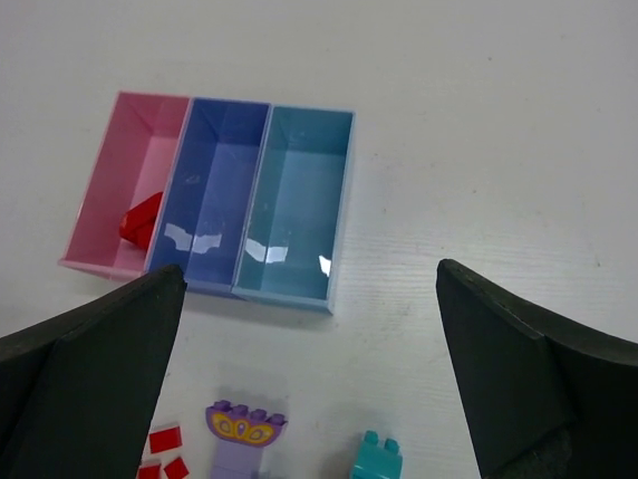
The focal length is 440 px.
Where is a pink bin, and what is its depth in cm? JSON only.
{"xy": [139, 144], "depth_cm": 44.6}
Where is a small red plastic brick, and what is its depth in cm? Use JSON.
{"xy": [162, 440], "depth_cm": 36.7}
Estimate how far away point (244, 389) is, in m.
0.38
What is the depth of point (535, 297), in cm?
38.3
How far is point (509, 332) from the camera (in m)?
0.09
